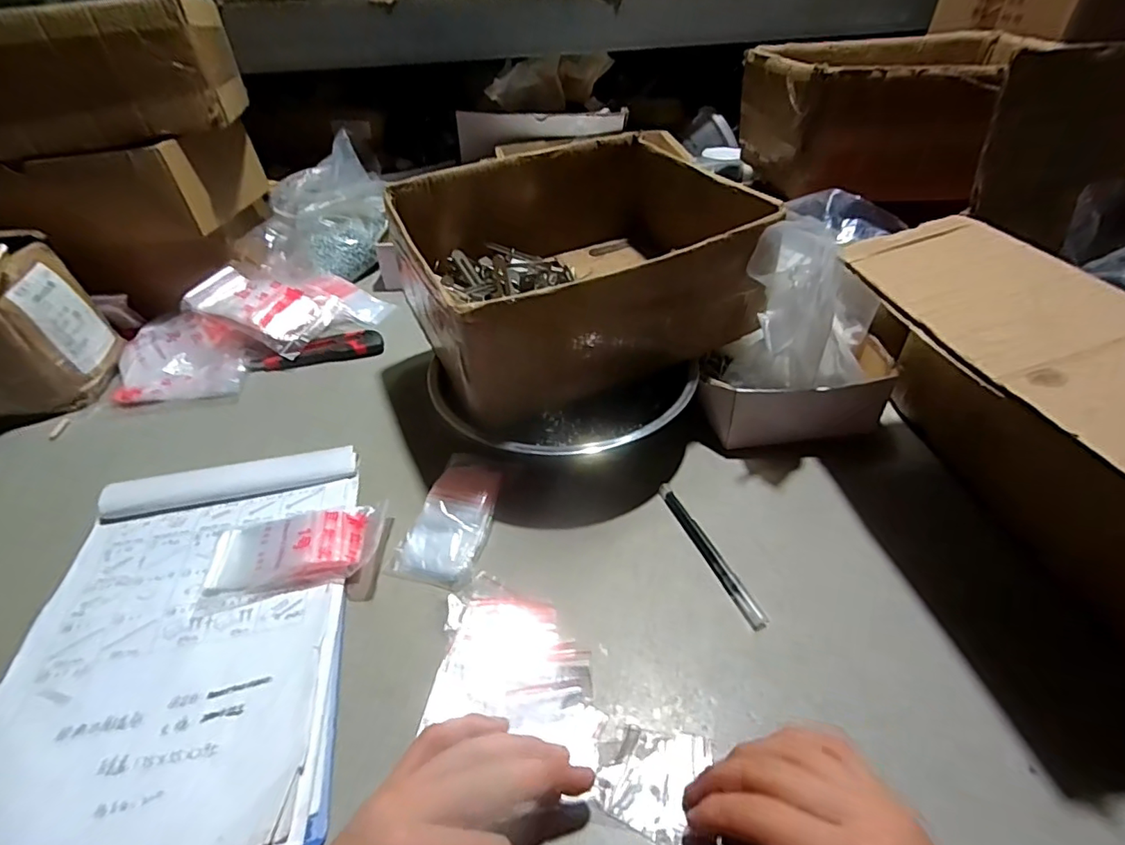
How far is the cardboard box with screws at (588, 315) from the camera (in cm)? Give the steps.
Edges: (409, 308), (783, 215)
Actual span across the line of sight ≈ 38.6 cm
Span in the image = sqrt((783 - 409)^2 + (308 - 215)^2) = 385 px
Focal length ≈ 540 px
Distance = focal length * actual span / span in the image = 540 * 38.6 / 385 = 54.1 cm
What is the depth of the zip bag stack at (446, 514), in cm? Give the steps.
Edges: (479, 460), (424, 583)
Actual span across the line of sight ≈ 11.4 cm
Span in the image = sqrt((479 - 424)^2 + (583 - 460)^2) = 135 px
Distance = focal length * actual span / span in the image = 540 * 11.4 / 135 = 45.6 cm
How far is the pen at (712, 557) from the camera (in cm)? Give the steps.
Edges: (662, 486), (762, 628)
Actual span across the line of sight ≈ 14.0 cm
Span in the image = sqrt((762 - 662)^2 + (628 - 486)^2) = 174 px
Distance = focal length * actual span / span in the image = 540 * 14.0 / 174 = 43.4 cm
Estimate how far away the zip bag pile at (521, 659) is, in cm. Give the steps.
Edges: (432, 683), (602, 718)
Actual span across the line of sight ≈ 11.8 cm
Span in the image = sqrt((602 - 432)^2 + (718 - 683)^2) = 174 px
Distance = focal length * actual span / span in the image = 540 * 11.8 / 174 = 36.6 cm
